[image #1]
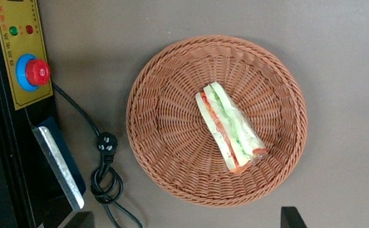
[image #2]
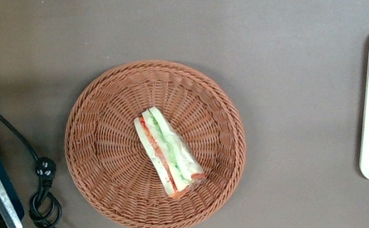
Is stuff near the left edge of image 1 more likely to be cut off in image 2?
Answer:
yes
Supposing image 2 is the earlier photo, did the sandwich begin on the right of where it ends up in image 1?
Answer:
no
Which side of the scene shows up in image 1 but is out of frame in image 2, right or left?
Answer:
left
